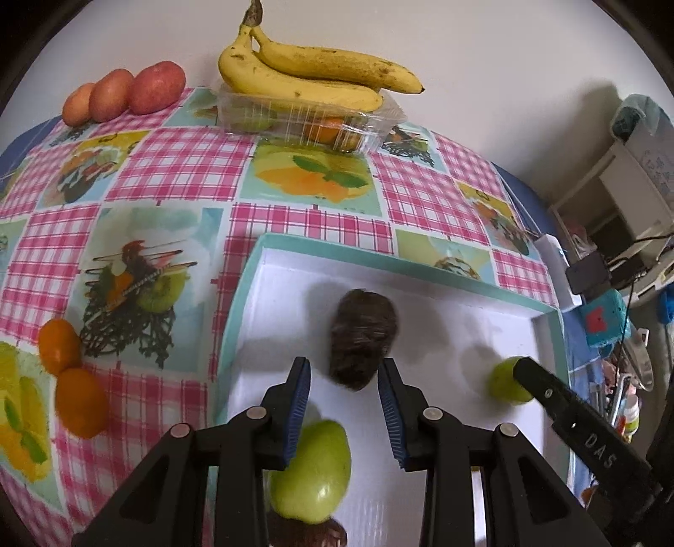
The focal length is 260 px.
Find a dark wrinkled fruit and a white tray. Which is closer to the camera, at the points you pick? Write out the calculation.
Dark wrinkled fruit: at (363, 331), depth ≈ 13.2 cm
White tray: at (459, 325), depth ≈ 18.7 cm
Comparison: 13.2 < 18.7
Answer: dark wrinkled fruit
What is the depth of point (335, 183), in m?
0.205
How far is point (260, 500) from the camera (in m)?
0.046
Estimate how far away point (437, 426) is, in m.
0.069
